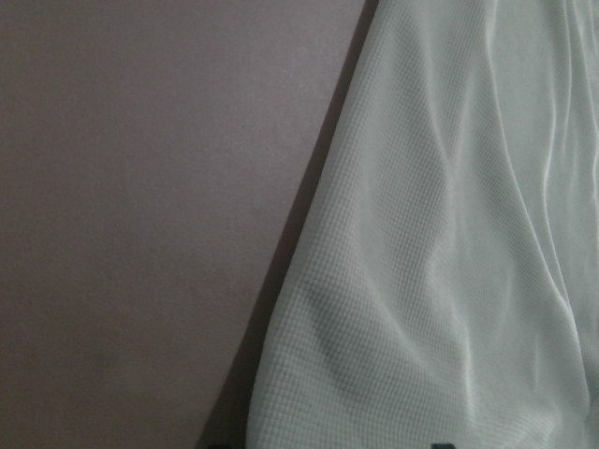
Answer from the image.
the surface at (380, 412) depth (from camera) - 17.9 centimeters
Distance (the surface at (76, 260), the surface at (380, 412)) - 13.0 centimeters
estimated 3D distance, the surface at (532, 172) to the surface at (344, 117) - 17.8 centimeters
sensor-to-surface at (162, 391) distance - 13.6 centimeters
